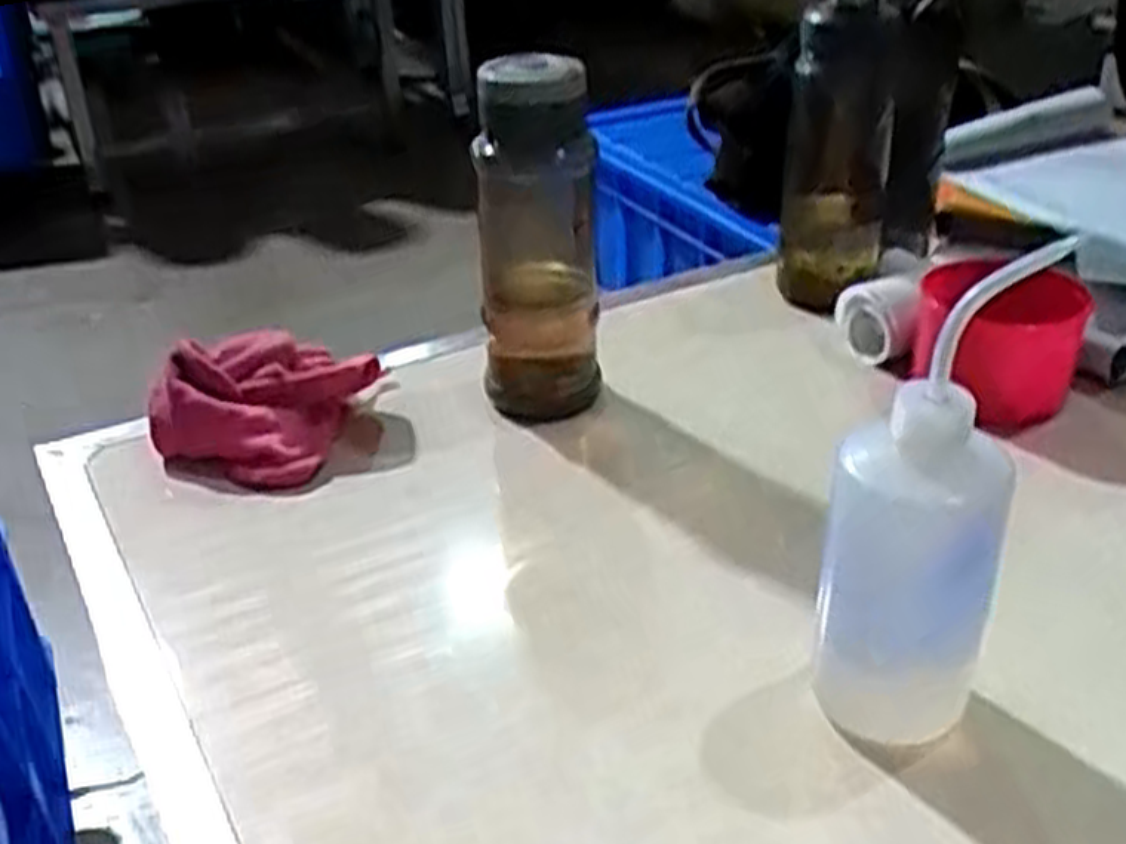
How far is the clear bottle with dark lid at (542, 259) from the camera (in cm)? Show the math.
Edge pixels: (528, 53), (540, 423)
Real size ~ 23.3 cm
Apparent size = sqrt((540 - 528)**2 + (423 - 53)**2) = 370 px
Focal length ~ 1150 px
Distance = focal length * real size / apparent size = 1150 * 23.3 / 370 = 72.4 cm
